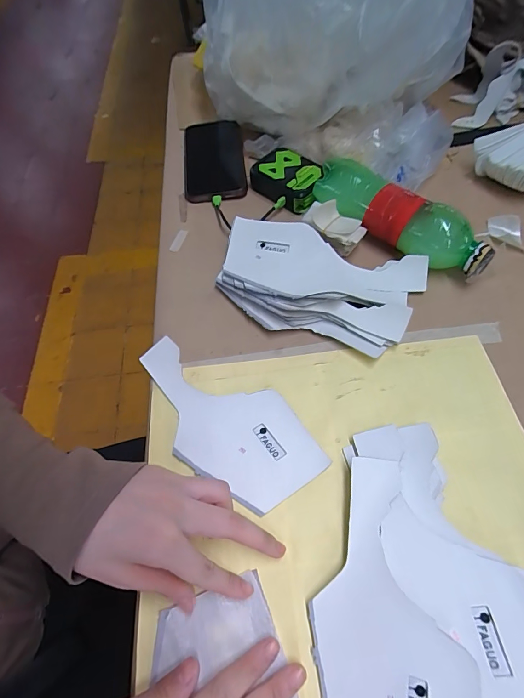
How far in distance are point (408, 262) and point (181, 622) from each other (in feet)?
1.215

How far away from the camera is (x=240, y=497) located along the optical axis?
281 mm

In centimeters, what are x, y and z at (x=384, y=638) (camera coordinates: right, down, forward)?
(7.7, 18.3, 21.4)

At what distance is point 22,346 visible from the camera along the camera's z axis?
4.356ft

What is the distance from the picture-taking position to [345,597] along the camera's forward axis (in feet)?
0.760

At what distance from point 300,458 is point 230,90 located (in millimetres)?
477

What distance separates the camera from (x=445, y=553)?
0.776ft

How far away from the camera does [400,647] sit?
8.23 inches

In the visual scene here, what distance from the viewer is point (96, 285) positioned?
4.519 ft

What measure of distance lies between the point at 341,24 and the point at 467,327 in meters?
0.311

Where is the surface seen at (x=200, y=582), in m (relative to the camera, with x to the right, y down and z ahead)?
(-0.040, 0.154, 0.229)

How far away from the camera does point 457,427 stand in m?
0.301

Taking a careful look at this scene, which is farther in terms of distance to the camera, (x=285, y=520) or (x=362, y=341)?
(x=362, y=341)

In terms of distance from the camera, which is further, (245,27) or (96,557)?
(245,27)

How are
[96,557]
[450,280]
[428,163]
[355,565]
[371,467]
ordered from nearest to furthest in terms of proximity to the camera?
[96,557]
[355,565]
[371,467]
[450,280]
[428,163]

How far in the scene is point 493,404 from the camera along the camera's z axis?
1.006 feet

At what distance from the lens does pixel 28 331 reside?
1341mm

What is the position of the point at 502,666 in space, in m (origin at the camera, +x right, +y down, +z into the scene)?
(0.143, 0.190, 0.199)

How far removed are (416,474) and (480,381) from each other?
116mm

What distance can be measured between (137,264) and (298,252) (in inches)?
46.12

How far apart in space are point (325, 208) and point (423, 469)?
0.283 meters

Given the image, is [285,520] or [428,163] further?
[428,163]

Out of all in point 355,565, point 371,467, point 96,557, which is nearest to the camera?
point 96,557
